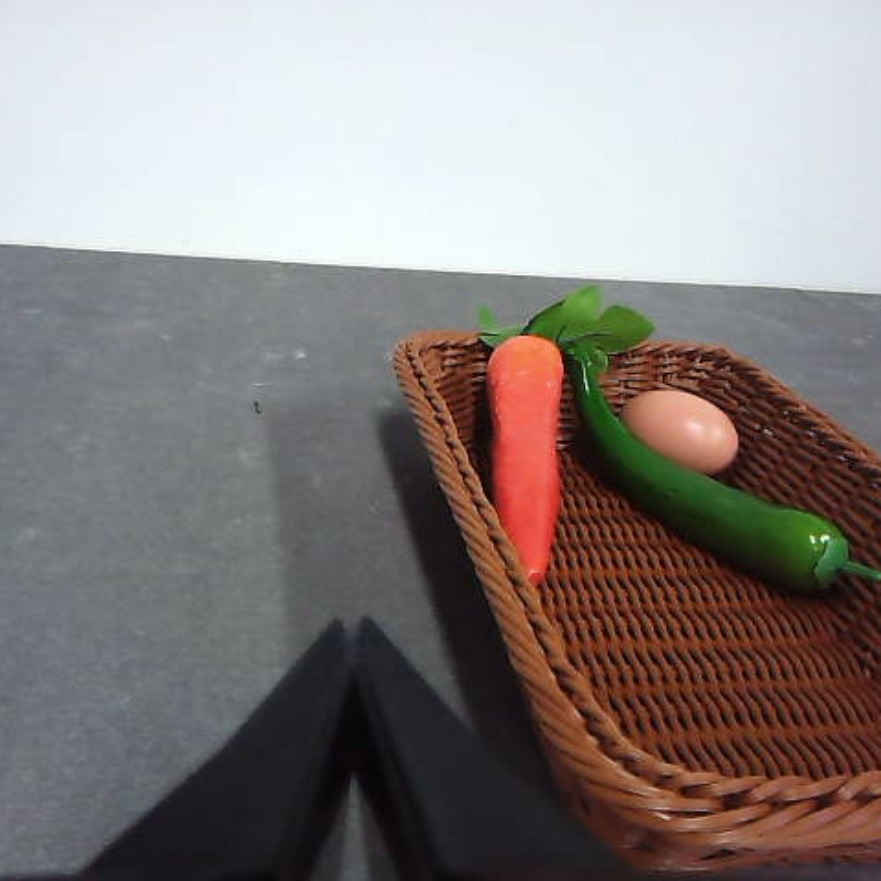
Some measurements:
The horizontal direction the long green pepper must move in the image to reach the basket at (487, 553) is left.
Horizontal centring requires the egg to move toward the left.
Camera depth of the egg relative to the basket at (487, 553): farther.
